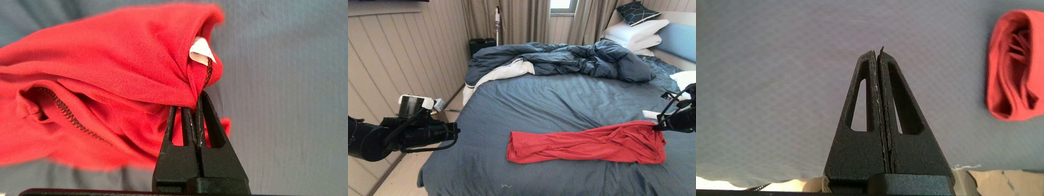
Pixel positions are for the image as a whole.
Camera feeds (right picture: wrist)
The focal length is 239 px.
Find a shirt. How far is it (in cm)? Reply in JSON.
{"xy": [1033, 64], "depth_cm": 24.9}
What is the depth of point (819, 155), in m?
0.242
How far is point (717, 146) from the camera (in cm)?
21.4
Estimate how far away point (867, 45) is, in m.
0.240
